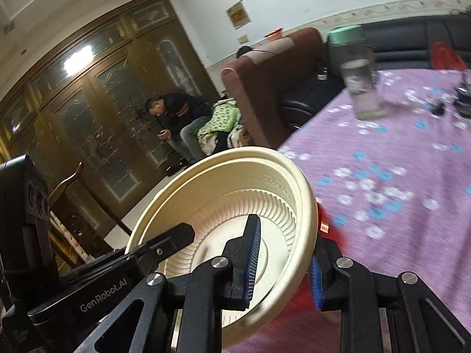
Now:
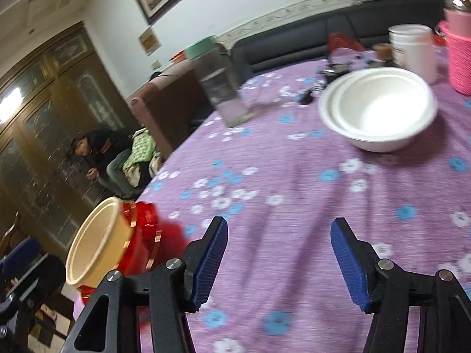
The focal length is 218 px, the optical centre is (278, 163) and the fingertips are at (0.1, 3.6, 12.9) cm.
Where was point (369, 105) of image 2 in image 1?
out of view
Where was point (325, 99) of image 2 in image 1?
out of view
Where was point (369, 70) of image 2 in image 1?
out of view
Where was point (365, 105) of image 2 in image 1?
out of view
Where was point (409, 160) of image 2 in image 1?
out of view
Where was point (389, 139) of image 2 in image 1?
out of view
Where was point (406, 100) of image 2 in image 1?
out of view
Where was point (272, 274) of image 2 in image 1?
[434, 272]
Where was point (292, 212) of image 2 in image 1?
[446, 218]
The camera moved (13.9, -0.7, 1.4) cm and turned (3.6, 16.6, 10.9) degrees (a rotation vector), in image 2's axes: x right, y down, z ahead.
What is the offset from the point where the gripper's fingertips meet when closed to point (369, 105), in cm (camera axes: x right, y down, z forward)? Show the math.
Match in image 1: out of view, so can't triangulate
Estimated depth ≈ 29.5 cm
Right of the camera ≈ 13.7 cm
Down from the camera ≈ -8.6 cm
From the fingertips = (right, down, depth) - fingertips = (13.7, -8.6, 29.5) - (0.1, 3.6, 12.9) = (13.6, -12.2, 16.6) cm
Between the fingers? no
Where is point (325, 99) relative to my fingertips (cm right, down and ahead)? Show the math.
Match in image 1: out of view, so can't triangulate
Estimated depth ≈ 27.8 cm
Right of the camera ≈ 6.3 cm
Down from the camera ≈ -8.6 cm
From the fingertips = (right, down, depth) - fingertips = (6.3, -8.6, 27.8) - (0.1, 3.6, 12.9) = (6.2, -12.2, 14.9) cm
Between the fingers? no
